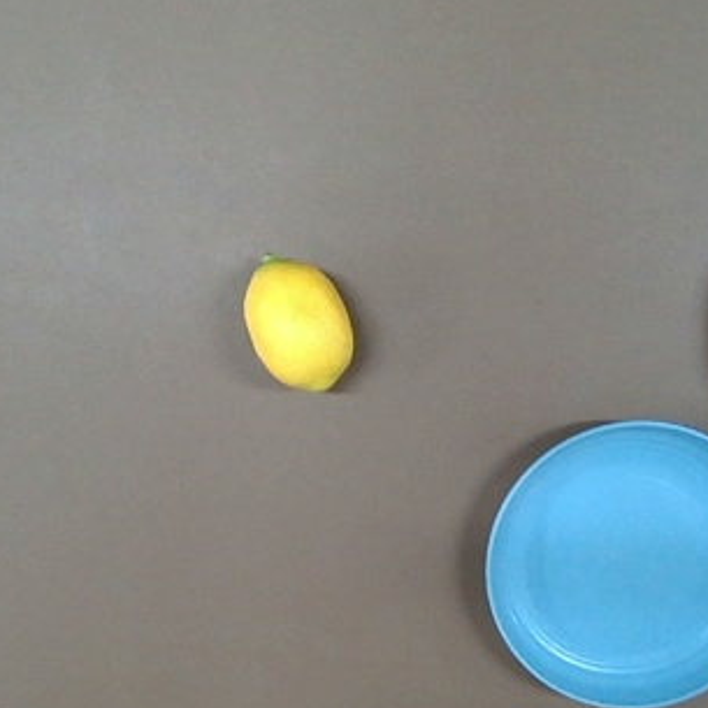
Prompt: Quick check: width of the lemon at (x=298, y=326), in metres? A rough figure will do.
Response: about 0.07 metres

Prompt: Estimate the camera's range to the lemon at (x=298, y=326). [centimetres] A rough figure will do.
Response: about 54 centimetres

